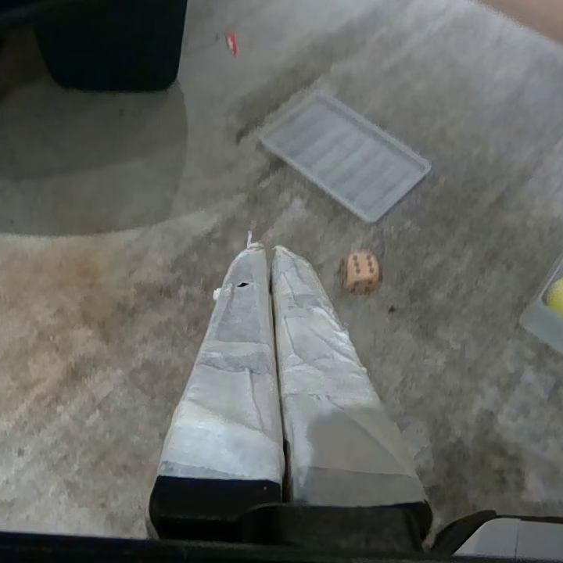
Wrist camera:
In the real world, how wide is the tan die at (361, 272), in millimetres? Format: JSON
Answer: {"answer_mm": 61}
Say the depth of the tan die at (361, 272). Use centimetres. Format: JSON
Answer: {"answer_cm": 77.5}
